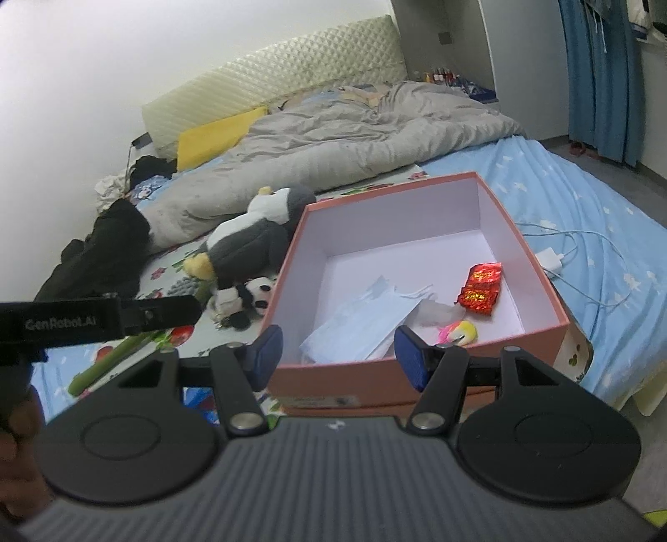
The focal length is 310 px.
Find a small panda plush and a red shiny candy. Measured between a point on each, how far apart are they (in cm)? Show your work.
Small panda plush: pixel (232, 305), depth ~ 50.6 cm
Red shiny candy: pixel (478, 296), depth ~ 38.6 cm
Offset across the image ~ 37.0 cm
Depth offset = 50.6 - 38.6 = 12.0 cm
Straight-line distance = sqrt(offset across the image**2 + depth offset**2) = sqrt(37.0**2 + 12.0**2) = 38.9 cm
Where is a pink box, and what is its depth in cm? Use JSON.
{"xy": [417, 234], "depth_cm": 54.9}
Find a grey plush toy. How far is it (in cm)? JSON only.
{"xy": [249, 245], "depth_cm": 55.5}
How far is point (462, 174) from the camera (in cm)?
47.4
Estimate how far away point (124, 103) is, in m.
1.650
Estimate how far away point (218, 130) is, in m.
1.721
